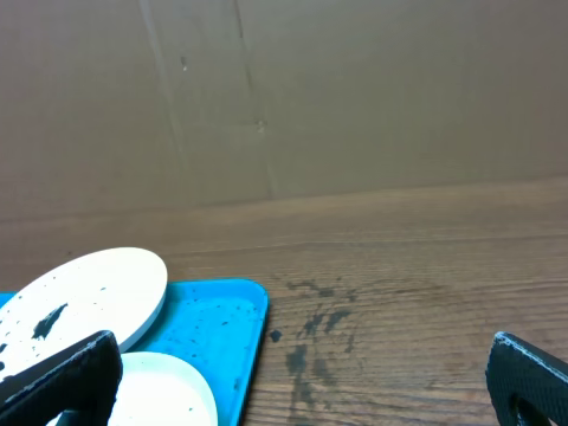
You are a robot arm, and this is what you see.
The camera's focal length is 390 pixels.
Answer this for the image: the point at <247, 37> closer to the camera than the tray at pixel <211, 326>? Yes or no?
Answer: No
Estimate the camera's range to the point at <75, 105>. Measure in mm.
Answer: ~643 mm
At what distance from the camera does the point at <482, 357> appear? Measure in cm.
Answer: ~29.2 cm
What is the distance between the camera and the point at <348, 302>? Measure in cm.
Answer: ~38.0 cm
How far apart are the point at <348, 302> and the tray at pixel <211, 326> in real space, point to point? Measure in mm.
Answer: ~138 mm
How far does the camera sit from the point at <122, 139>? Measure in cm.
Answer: ~65.3 cm
